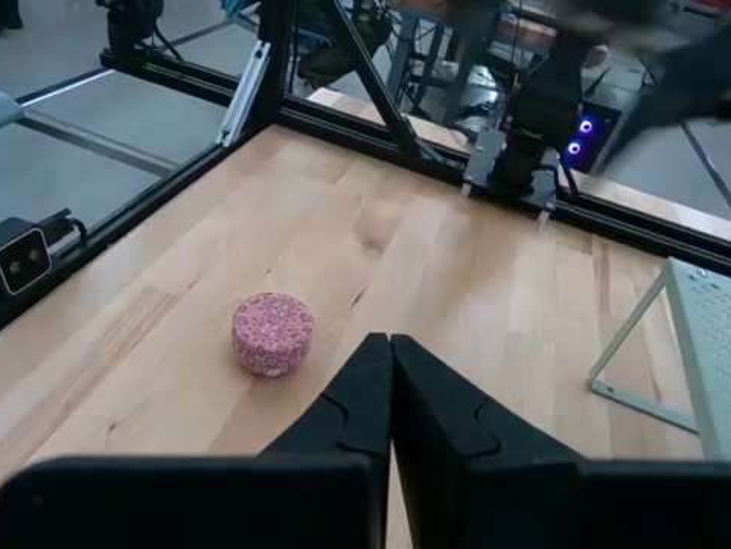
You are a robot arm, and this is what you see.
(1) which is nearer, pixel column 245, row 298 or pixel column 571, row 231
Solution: pixel column 245, row 298
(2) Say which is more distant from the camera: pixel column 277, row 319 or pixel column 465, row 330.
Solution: pixel column 465, row 330
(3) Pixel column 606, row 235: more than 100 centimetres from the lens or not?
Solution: no
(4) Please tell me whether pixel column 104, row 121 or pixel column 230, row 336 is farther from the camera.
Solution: pixel column 104, row 121
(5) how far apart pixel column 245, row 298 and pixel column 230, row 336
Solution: approximately 4.8 centimetres
